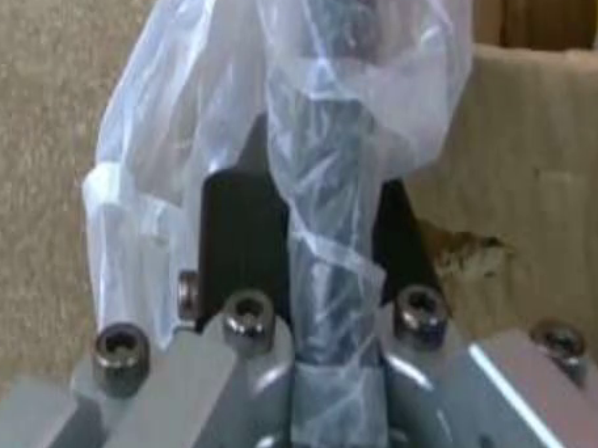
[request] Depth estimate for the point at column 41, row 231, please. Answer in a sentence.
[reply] The point at column 41, row 231 is at a depth of 35.6 cm.
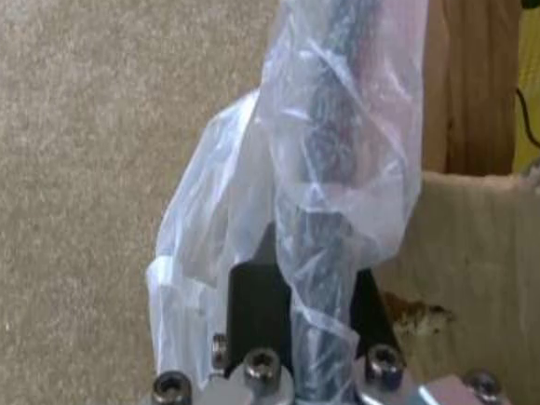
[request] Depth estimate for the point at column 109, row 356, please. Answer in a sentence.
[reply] The point at column 109, row 356 is at a depth of 33.2 cm.
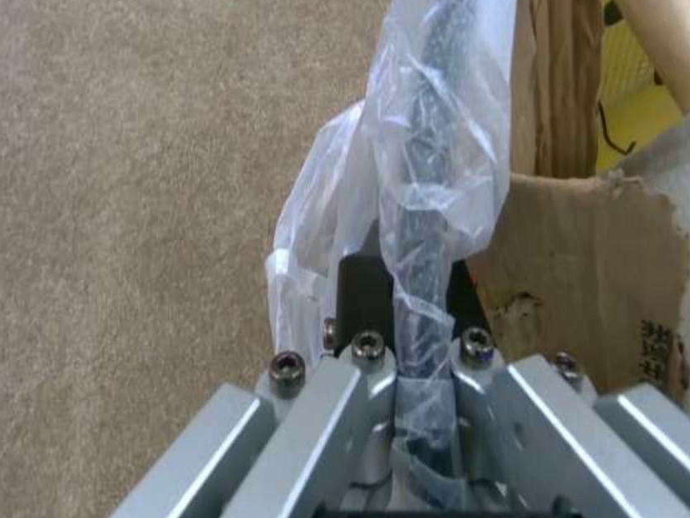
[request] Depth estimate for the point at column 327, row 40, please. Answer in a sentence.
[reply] The point at column 327, row 40 is at a depth of 43.6 cm.
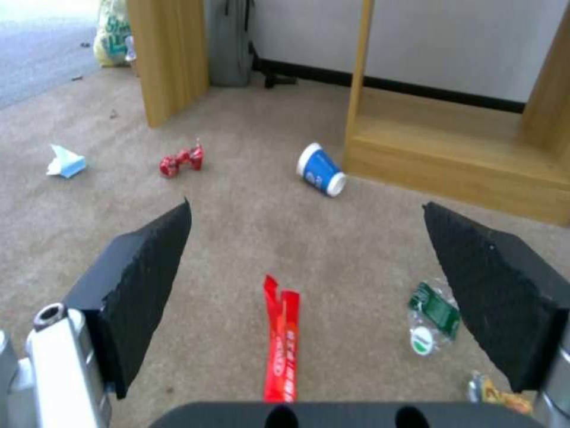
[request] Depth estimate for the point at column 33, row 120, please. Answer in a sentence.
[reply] The point at column 33, row 120 is at a depth of 101.1 cm.
